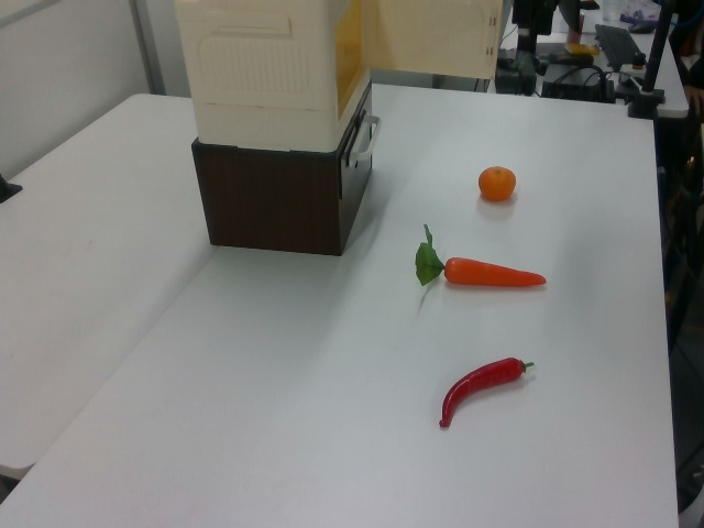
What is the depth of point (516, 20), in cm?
102.8
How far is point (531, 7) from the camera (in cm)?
103.8
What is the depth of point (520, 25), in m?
1.038
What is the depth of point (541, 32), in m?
1.134
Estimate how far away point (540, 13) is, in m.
1.119
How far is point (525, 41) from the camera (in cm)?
105.5
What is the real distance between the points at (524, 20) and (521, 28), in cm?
2.5
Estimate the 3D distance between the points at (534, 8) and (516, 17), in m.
0.031
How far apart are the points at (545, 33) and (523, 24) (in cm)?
12.3
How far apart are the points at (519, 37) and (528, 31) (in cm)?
1.6
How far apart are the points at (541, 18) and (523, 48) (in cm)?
9.6
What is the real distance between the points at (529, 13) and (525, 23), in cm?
1.7
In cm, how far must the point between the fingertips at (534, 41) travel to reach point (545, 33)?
4.3
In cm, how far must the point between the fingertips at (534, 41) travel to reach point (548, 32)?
4.4
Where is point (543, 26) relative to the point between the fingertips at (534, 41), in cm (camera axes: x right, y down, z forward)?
2.3, -3.1, 2.2
